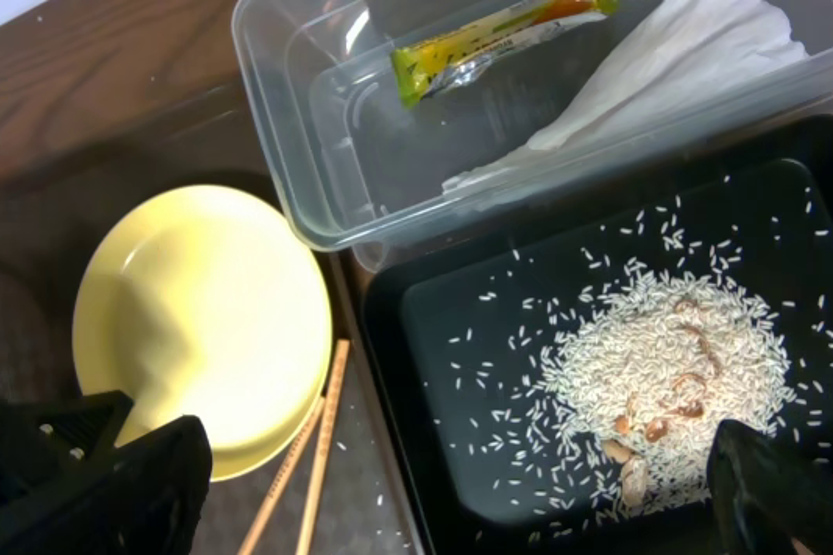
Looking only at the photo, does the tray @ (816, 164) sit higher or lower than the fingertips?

higher

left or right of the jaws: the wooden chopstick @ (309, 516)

left

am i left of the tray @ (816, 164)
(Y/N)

Y

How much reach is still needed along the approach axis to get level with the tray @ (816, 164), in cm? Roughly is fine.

approximately 20 centimetres

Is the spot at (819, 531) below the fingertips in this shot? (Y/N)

Y

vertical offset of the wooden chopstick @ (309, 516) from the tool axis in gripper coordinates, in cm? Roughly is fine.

down: 20 centimetres

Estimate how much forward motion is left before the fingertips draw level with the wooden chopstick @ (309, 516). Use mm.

approximately 155 millimetres

